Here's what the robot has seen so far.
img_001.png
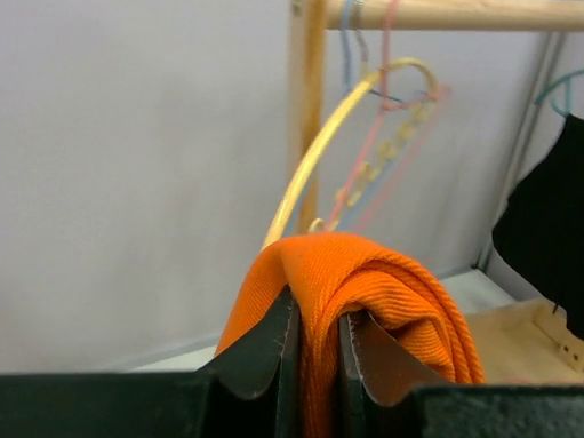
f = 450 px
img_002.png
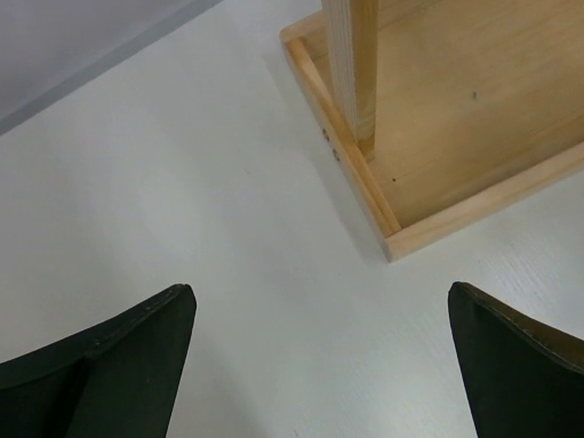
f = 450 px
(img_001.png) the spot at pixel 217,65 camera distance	58.5 cm.
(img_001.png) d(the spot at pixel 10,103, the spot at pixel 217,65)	23.9 cm.
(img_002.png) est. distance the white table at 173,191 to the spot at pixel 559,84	39.0 cm.
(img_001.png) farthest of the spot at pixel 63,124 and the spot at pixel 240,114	The spot at pixel 240,114.
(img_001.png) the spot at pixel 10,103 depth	51.5 cm.
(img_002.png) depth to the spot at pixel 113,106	49.4 cm.
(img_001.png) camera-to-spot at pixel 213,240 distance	70.9 cm.
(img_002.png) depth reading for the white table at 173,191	45.9 cm.
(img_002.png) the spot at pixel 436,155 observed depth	41.9 cm.
